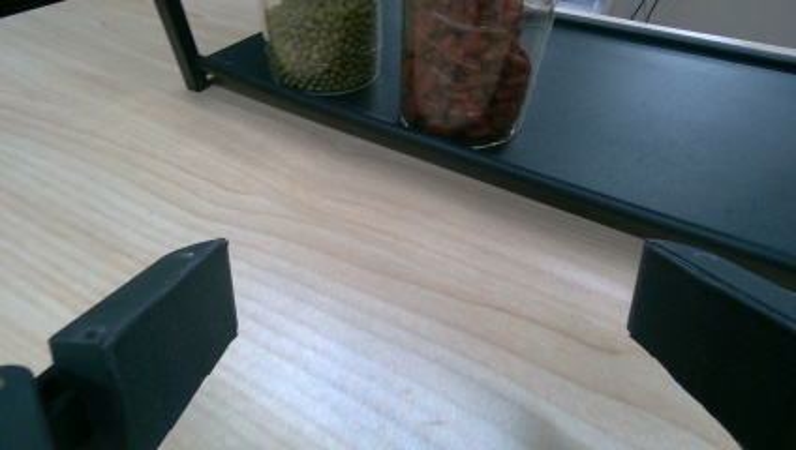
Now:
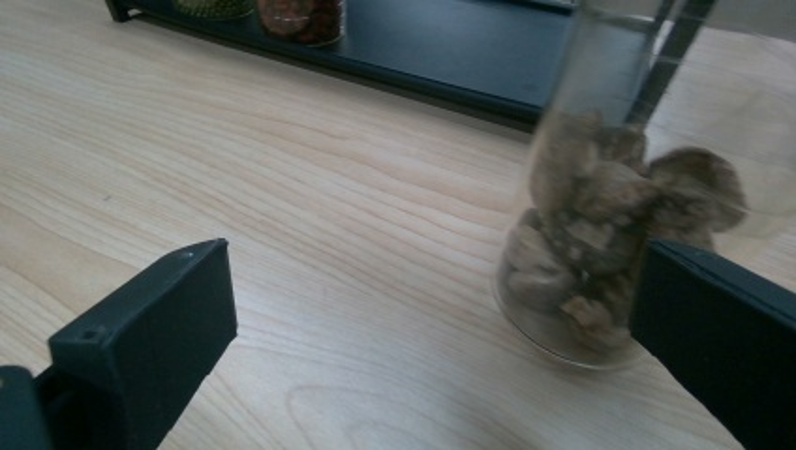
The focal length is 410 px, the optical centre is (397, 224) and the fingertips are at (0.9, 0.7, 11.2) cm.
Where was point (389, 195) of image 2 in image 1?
out of view
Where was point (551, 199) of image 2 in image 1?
out of view
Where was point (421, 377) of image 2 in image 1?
out of view
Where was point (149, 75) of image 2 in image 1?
[255, 198]
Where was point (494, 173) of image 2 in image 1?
out of view
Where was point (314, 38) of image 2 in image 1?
[489, 134]
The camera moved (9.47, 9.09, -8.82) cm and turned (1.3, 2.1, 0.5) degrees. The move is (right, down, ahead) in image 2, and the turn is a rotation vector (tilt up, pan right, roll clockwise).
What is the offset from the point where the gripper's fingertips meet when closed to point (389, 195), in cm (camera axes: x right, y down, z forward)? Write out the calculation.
Same point in image 1: out of view, so can't triangulate
Depth by eye ~ 19.1 cm
Right of the camera = (x - centre x) * depth / focal length = (389 - 397) * 19.1 / 410 = -0.4 cm
Down from the camera = (y - centre y) * depth / focal length = (195 - 224) * 19.1 / 410 = -1.4 cm
Offset = (right, down, depth) - fingertips = (-0.4, -1.4, 19.1) - (0.9, 0.7, 11.2) = (-1.3, -2.1, 7.9) cm
Would the fingertips close on that exact spot? no
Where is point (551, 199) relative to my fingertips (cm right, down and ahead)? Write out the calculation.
Same point in image 1: out of view, so can't triangulate
Depth by eye ~ 12.1 cm
Right of the camera = (x - centre x) * depth / focal length = (551 - 397) * 12.1 / 410 = 4.5 cm
Down from the camera = (y - centre y) * depth / focal length = (199 - 224) * 12.1 / 410 = -0.7 cm
Offset = (right, down, depth) - fingertips = (4.5, -0.7, 12.1) - (0.9, 0.7, 11.2) = (3.6, -1.4, 0.9) cm
Would the fingertips close on that exact spot? maybe
